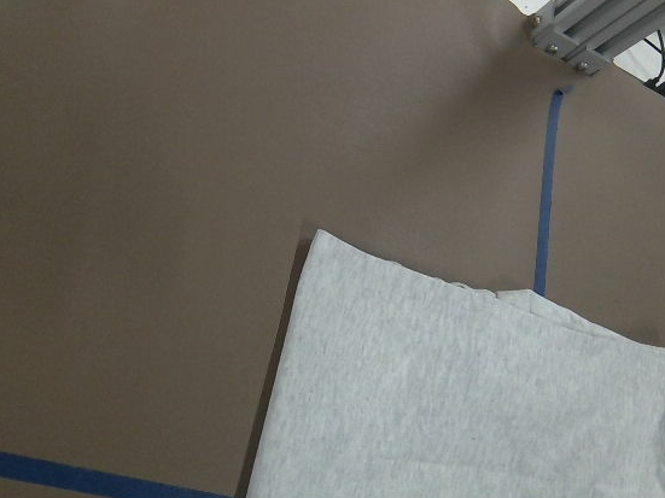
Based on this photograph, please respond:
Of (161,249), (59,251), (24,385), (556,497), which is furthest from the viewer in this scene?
(556,497)

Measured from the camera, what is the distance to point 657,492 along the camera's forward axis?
0.395m

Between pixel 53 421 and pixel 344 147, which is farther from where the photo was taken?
pixel 344 147

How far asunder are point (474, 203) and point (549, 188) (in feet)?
0.244

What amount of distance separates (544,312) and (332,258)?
0.535 feet

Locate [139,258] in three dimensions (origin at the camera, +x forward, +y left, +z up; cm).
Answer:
(29.2, 10.1, -0.5)

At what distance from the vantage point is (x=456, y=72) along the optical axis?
0.419m

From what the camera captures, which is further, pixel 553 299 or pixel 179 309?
pixel 553 299

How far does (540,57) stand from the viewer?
45.9 cm

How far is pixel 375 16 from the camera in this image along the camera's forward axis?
401 millimetres

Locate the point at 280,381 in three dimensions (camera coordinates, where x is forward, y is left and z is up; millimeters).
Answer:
(306, 28, -72)

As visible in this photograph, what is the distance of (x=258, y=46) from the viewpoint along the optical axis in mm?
356

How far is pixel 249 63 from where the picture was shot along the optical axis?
1.147 ft

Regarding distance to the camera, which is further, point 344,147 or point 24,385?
point 344,147

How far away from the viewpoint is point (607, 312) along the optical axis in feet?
1.377

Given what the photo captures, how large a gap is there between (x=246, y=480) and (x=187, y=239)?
130 millimetres

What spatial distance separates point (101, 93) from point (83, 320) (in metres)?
0.125

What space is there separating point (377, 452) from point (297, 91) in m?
0.225

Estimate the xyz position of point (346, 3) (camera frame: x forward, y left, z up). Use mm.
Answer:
(393, -10, 173)

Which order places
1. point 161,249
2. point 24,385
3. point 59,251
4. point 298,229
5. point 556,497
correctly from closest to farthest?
point 24,385
point 59,251
point 161,249
point 298,229
point 556,497

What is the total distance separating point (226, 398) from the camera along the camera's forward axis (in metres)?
0.293

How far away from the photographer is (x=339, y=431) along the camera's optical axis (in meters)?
0.313

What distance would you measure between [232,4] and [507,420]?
1.041ft
